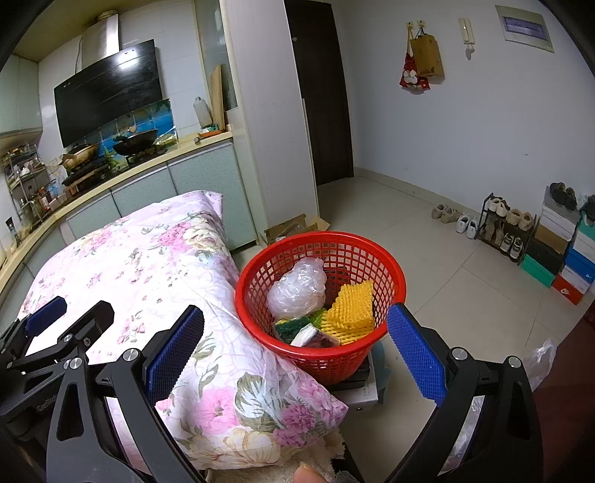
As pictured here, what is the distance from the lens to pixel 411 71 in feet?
3.77

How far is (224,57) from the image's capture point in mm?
784

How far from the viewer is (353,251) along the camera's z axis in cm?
33.5

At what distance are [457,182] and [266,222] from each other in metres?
1.47

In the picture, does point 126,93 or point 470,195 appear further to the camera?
point 470,195

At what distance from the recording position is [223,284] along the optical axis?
0.27 meters

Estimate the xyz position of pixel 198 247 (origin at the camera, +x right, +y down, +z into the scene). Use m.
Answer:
(-0.150, 0.004, 0.335)

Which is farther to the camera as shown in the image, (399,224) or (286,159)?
(399,224)

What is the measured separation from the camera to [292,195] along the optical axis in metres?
1.18

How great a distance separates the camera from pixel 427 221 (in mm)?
1471

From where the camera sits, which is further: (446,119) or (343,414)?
(446,119)

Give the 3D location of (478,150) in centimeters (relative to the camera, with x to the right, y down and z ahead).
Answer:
(128.1, -65.9, 112.0)

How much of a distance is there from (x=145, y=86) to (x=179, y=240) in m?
1.49

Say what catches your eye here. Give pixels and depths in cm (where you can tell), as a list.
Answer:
- small wrapper (308, 338): 24.5 cm
- crumpled clear plastic bag (297, 288)
- red mesh basket (290, 249)
- flattened cardboard box (293, 226): 125.4 cm
- green scrubber (288, 328): 29.1 cm
- floral quilt (148, 256): 33.0 cm

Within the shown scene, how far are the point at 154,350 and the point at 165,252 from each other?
0.31 metres

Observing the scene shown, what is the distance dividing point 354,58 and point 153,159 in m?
1.95

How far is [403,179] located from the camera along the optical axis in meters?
1.90

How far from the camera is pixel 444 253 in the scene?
3.852 ft
